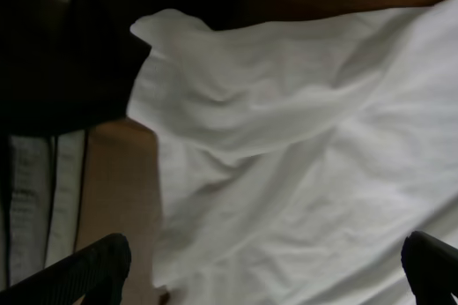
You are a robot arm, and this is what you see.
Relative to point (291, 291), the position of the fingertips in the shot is higher.
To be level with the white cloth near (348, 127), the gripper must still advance 5 inches.
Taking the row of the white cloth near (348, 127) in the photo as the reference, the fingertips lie below it.
